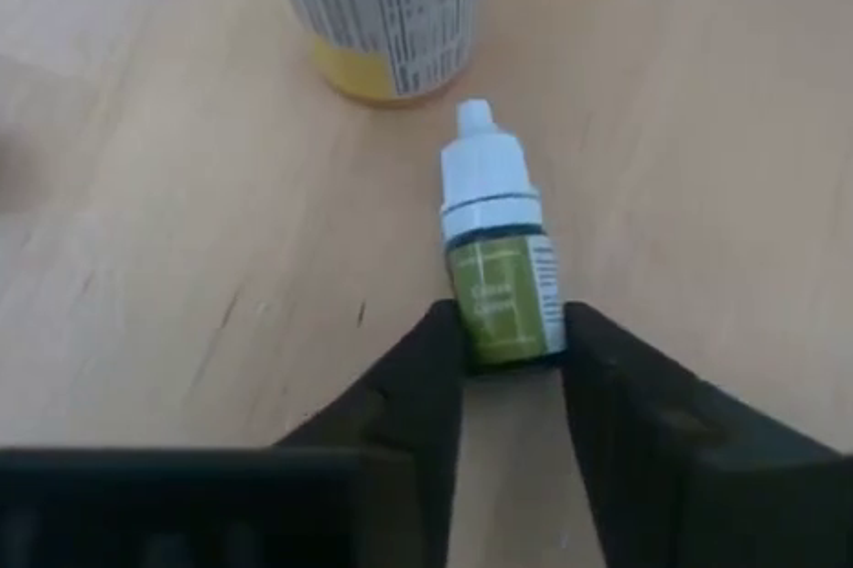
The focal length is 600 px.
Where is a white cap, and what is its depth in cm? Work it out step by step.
Location: (493, 198)
Opposite edges: (443, 173), (522, 159)
Apparent size = √((522 − 443)² + (173 − 159)²) = 80 px
Real size ≈ 1.4 cm
Distance from the camera = focal length × real size / apparent size = 600 × 1.4 / 80 = 10.5 cm
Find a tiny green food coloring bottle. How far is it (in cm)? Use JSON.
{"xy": [500, 255], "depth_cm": 9.7}
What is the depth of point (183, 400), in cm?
10.6
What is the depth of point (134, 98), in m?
0.12
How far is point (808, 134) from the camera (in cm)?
11.7
